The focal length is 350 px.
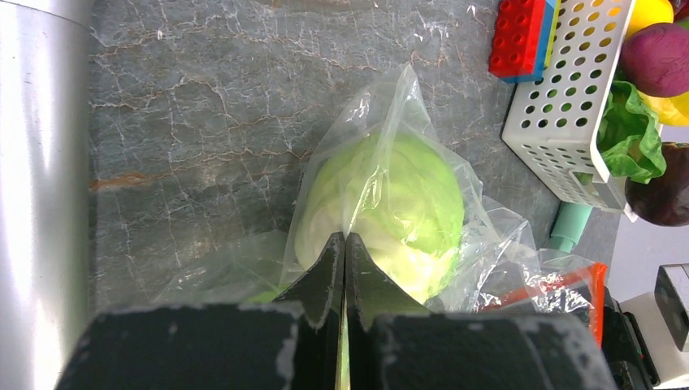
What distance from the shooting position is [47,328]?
124 mm

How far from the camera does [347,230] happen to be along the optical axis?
0.146m

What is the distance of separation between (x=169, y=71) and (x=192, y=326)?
0.158 m

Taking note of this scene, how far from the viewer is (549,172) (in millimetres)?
373

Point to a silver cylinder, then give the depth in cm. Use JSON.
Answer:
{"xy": [41, 162], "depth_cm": 10.9}

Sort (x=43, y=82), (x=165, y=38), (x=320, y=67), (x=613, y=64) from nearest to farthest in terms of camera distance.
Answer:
(x=43, y=82)
(x=165, y=38)
(x=320, y=67)
(x=613, y=64)

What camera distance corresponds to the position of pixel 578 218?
1.454 feet

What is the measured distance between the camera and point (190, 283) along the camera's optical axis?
177 mm

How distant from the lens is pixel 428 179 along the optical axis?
15.9cm

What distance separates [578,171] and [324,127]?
0.260 metres

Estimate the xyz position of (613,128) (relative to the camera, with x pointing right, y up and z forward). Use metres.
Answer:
(0.226, 0.058, 0.298)

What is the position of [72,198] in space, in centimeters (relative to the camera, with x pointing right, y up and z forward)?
(-9.6, -0.1, 12.0)

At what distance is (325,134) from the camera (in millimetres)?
215

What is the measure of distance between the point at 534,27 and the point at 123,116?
0.310 metres

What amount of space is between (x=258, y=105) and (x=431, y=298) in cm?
13.2

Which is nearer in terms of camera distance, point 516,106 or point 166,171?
point 166,171

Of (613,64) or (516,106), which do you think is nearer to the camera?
(613,64)

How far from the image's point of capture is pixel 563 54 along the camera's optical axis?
1.051 ft

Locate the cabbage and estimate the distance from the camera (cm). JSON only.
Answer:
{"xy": [397, 202], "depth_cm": 15.2}
